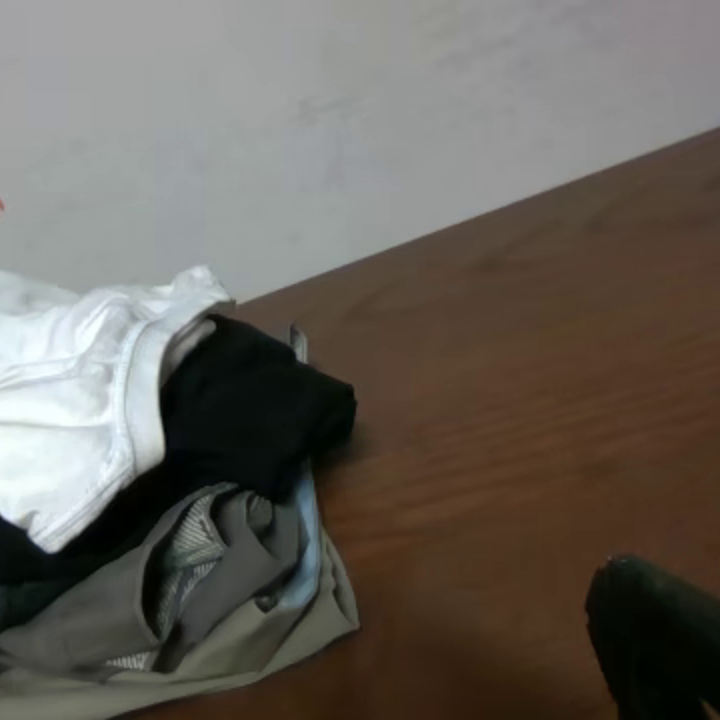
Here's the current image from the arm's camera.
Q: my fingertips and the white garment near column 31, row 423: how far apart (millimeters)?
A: 219 millimeters
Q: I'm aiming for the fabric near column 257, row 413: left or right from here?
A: left
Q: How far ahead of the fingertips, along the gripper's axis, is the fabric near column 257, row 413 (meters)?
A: 0.20 meters
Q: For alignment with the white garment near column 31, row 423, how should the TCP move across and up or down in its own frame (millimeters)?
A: 111 millimeters left and 77 millimeters down
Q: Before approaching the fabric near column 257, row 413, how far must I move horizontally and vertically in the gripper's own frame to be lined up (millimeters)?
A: 14 millimeters left and 86 millimeters down
